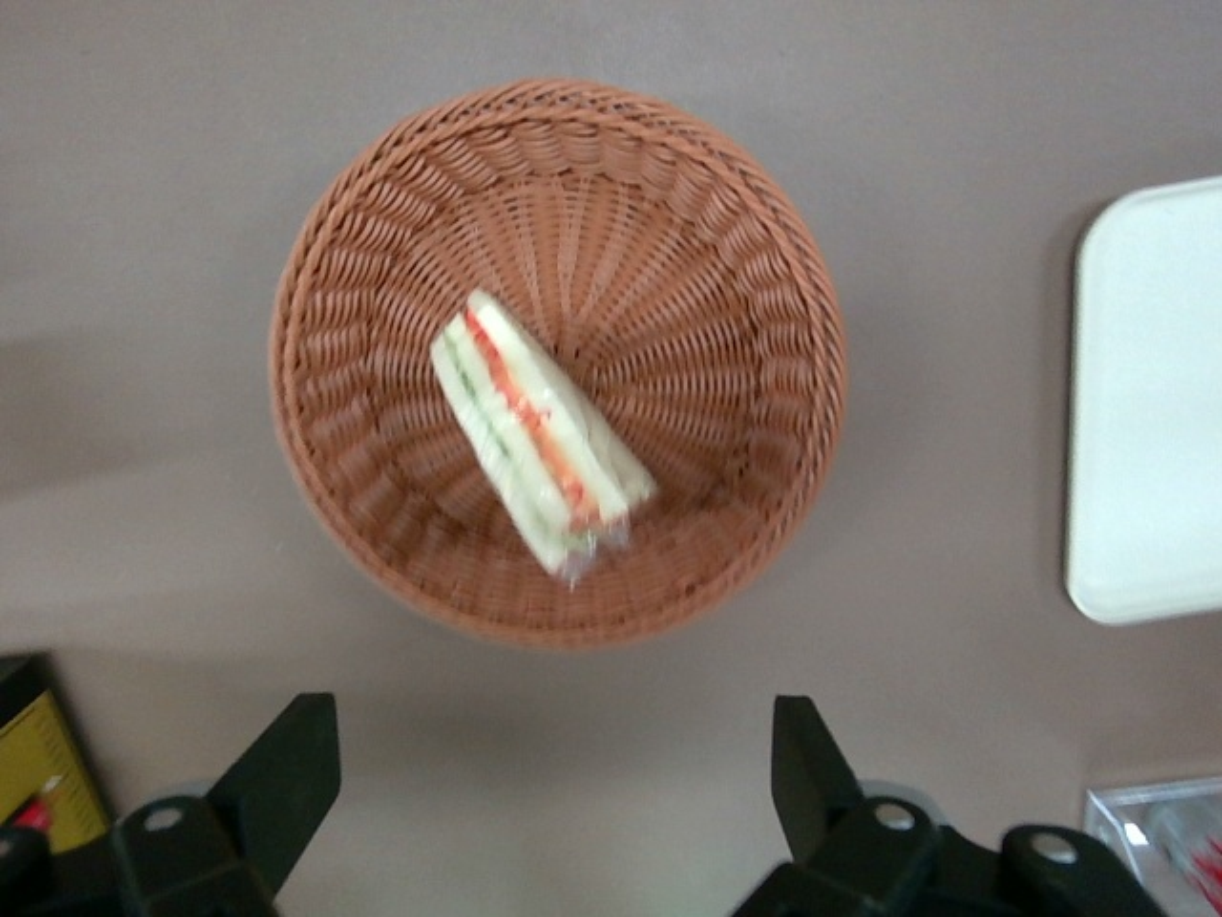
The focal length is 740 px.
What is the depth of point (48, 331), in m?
0.414
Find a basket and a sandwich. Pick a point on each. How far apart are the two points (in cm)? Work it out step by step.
Basket: at (344, 497), depth ~ 40.0 cm
Sandwich: at (535, 432), depth ~ 34.3 cm
Gap across the image ~ 11.4 cm
Depth gap = 40.0 - 34.3 = 5.7 cm
Straight-line distance = sqrt(gap across the image**2 + depth gap**2) = sqrt(11.4**2 + 5.7**2) = 12.7 cm
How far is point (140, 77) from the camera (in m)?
0.374
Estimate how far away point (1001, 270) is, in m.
0.411
